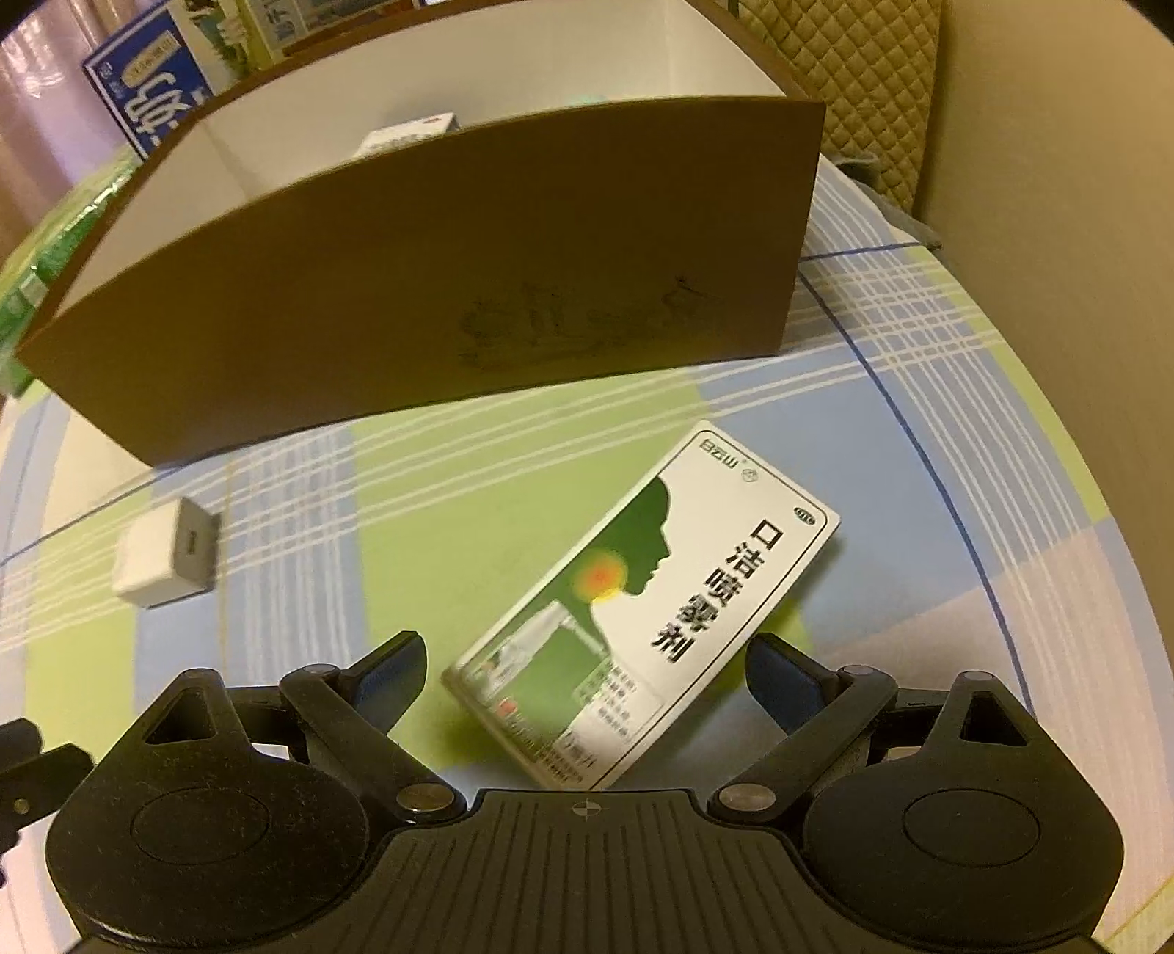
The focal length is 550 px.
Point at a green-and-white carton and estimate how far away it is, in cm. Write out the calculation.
Location: (661, 588)
Endpoints: (581, 541), (715, 677)
Size in pixels = √((715 - 581)² + (677 - 541)²) = 191 px
True size ≈ 5.4 cm
Depth = focal length × true size / size in pixels = 550 × 5.4 / 191 = 15.5 cm
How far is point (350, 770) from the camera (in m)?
0.06
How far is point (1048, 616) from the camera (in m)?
0.15
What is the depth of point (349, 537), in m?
0.21
